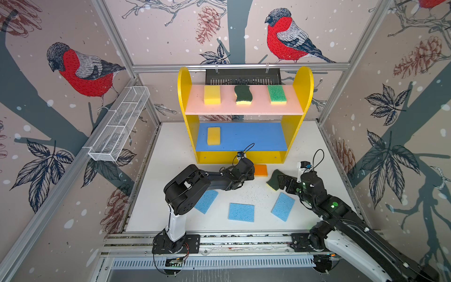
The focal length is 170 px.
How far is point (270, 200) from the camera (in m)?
0.872
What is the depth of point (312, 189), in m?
0.588
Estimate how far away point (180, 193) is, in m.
0.499
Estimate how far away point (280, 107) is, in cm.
72.7
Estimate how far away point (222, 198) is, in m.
0.888
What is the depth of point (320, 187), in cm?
58.3
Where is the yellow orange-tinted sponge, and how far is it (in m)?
(213, 133), 0.946 m
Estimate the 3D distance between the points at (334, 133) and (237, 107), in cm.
76.5
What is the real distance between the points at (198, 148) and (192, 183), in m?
0.371
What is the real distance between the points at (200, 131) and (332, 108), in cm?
89.0
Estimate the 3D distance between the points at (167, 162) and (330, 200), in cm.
84.1
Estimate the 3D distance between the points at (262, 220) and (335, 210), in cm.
36.4
